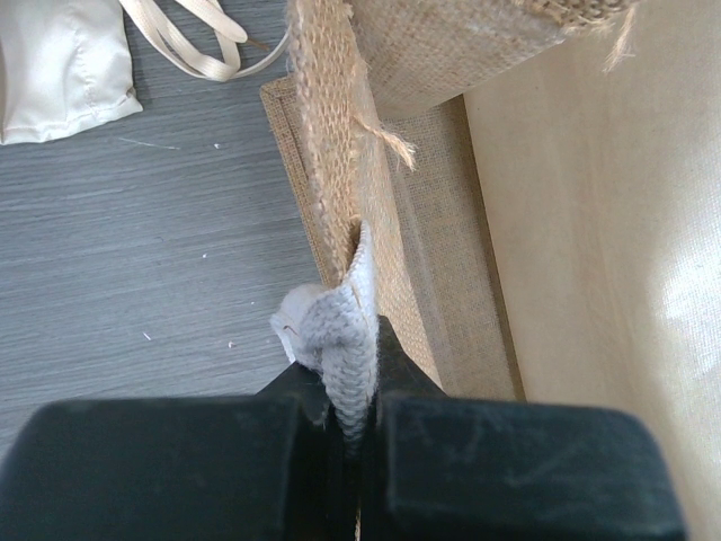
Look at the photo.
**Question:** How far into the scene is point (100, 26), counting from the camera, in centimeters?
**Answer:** About 25.2cm.

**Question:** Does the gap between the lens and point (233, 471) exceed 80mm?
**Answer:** Nope.

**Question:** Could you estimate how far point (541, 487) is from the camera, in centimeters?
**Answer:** That's 3.1cm.

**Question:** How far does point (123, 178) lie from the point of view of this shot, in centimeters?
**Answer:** It's 27.9cm away.

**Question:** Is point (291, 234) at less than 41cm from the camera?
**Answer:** Yep.

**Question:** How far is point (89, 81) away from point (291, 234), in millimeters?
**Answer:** They're about 148mm apart.

